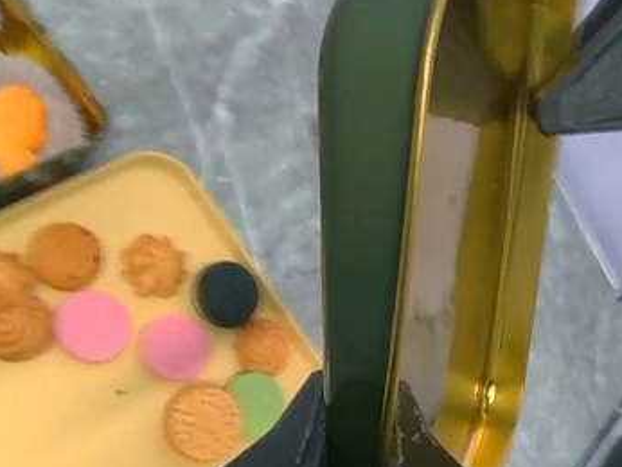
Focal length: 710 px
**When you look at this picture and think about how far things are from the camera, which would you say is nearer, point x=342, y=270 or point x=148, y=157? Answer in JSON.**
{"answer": "point x=342, y=270"}

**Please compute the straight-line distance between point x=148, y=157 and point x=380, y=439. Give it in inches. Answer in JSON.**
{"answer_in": 16.3}

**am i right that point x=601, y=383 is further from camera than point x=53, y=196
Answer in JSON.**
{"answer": true}

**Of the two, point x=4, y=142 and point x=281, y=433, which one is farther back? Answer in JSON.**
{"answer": "point x=4, y=142"}

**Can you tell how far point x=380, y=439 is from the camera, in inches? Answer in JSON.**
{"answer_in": 4.1}

